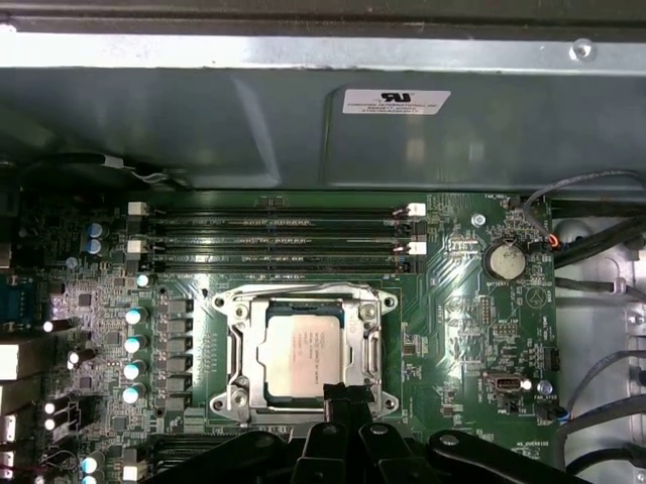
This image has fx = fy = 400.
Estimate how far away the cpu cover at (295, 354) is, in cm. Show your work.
True size ≈ 8.3 cm
Edge pixels: (227, 355), (381, 353)
Size in pixels = √((381 − 227)² + (355 − 353)²) = 154 px
Distance = focal length × true size / size in pixels = 400 × 8.3 / 154 = 21.6 cm
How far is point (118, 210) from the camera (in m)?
0.224
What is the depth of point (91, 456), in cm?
20.7
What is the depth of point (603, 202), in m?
0.247
